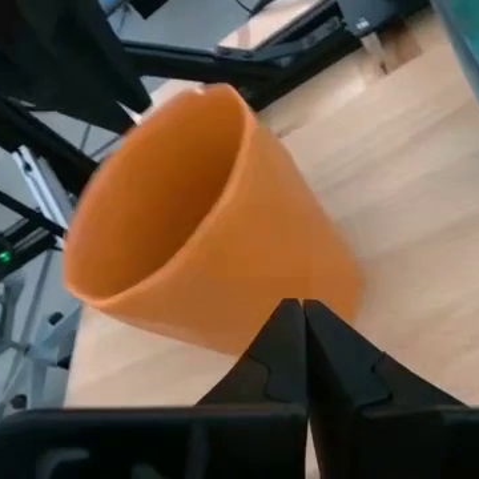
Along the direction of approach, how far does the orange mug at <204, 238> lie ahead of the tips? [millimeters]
18

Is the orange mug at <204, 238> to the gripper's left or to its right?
left

